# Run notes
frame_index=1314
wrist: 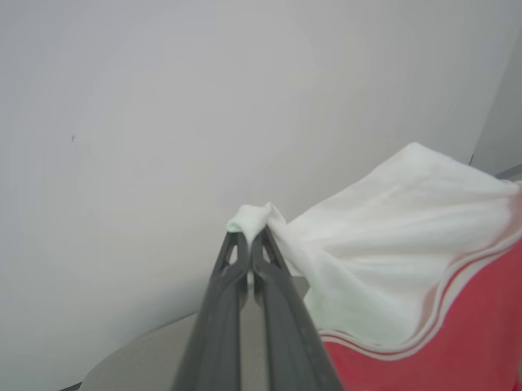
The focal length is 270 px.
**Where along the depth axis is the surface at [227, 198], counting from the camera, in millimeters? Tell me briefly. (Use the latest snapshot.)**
Roughly 472 mm from the viewpoint.

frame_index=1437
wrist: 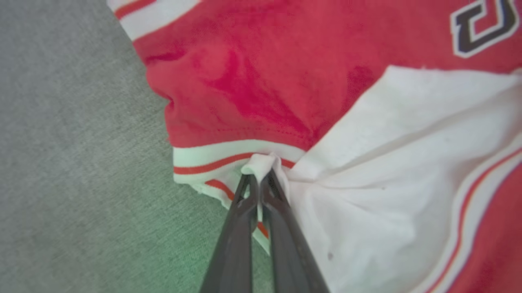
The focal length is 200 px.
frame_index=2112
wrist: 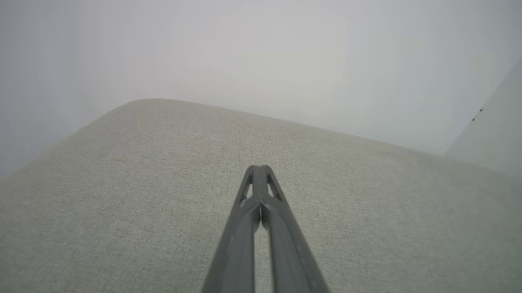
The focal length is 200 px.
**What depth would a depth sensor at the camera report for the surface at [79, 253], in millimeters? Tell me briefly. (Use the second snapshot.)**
Roughly 107 mm from the viewpoint.

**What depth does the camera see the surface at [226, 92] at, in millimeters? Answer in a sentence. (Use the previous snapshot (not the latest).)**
The depth is 100 mm.

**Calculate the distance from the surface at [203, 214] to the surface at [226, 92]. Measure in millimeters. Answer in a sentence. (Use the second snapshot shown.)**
I get 64 mm.

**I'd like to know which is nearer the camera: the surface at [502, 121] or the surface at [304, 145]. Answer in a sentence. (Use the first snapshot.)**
The surface at [304, 145] is nearer the lens.

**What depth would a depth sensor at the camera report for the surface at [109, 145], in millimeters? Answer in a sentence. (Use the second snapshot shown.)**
It's roughly 108 mm from the lens.

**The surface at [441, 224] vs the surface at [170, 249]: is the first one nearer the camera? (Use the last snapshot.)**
no

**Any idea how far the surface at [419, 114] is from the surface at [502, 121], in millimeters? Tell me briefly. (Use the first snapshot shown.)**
About 265 mm apart.

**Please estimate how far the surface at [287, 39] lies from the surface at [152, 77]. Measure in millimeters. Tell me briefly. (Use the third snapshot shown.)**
Best guess: 417 mm.

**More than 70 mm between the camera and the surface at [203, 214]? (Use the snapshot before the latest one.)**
yes

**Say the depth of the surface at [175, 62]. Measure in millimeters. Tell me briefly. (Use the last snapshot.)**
583 mm.

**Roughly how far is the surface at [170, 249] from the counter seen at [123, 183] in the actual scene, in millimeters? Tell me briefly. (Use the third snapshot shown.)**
Roughly 110 mm in a straight line.

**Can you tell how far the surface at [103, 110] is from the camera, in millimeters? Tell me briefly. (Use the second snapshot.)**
109 mm or so.

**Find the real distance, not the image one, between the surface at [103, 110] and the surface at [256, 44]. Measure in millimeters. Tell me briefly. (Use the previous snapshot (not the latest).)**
~92 mm

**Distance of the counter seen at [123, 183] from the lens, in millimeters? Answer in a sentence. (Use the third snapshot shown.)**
It's about 240 mm away.

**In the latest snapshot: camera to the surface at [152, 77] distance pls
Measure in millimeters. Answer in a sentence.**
It's about 607 mm away.

